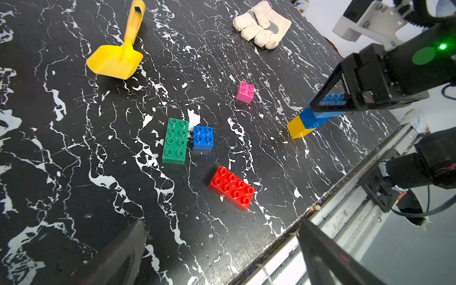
Input: From the wrist camera's view, which side of the green brick at (174,149) faces toward the gripper: right or left?
Output: right
Input: Trimming the picture strip by strip from its top, does the green brick at (174,149) survive longer than the small pink brick at (246,89)?
Output: yes
Input: To place a cup beside the green brick at (174,149) on the side away from the small pink brick at (246,89), should it go left or right of the green brick at (174,149) in the image?
Output: left
